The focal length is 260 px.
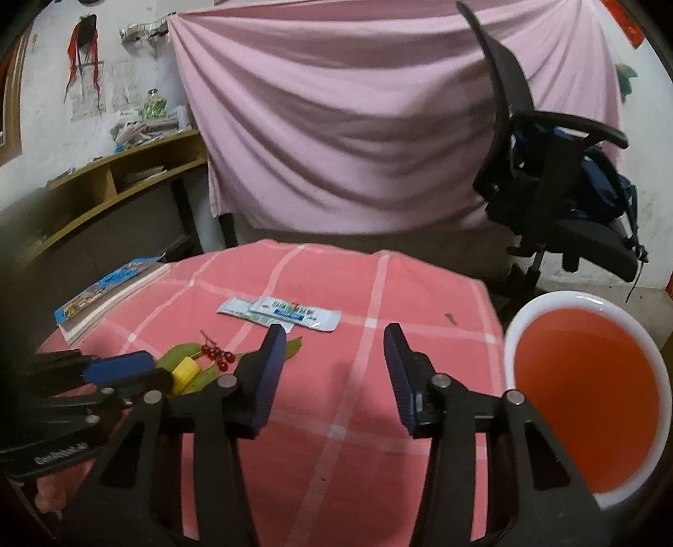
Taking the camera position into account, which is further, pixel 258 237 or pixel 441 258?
pixel 258 237

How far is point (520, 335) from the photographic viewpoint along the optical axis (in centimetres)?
20.3

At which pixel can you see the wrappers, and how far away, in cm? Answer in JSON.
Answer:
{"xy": [282, 314], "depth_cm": 21.5}

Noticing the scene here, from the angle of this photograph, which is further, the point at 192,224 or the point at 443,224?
the point at 192,224

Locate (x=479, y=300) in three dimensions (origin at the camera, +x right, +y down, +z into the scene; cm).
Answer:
(14.5, 3.2, 22.3)

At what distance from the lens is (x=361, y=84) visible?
0.699 m

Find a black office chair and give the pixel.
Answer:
(560, 185)

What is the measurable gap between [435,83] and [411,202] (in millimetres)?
441

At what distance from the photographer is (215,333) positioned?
0.657ft

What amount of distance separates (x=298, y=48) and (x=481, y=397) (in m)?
1.020

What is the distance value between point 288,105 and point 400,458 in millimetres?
960

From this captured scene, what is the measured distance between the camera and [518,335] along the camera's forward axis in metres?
0.201

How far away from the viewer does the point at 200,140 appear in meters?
0.888

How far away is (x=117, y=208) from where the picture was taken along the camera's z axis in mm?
590

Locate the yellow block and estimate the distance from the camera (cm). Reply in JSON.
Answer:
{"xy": [185, 373], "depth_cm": 15.0}

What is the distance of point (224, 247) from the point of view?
1289mm

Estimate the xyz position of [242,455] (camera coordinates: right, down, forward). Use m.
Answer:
(-0.051, 0.107, 0.112)

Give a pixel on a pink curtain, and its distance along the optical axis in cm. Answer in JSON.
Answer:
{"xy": [358, 126], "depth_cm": 76.7}

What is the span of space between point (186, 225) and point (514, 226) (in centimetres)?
143.4

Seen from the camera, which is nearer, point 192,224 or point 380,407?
point 380,407

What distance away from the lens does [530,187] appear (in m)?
0.375
